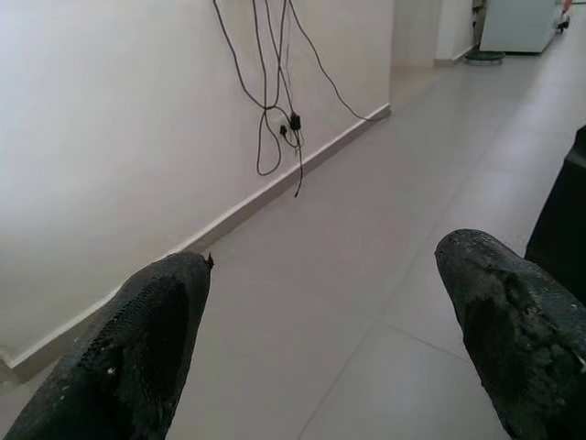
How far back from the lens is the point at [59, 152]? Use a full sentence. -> The picture puts the point at [59, 152] at a depth of 33.4 in.
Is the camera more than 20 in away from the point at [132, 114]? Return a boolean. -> true
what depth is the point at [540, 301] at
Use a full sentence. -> Along the camera's viewing axis, the point at [540, 301] is 2.5 in out.
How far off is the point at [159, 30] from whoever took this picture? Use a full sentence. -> The camera sees the point at [159, 30] at a depth of 36.9 in.
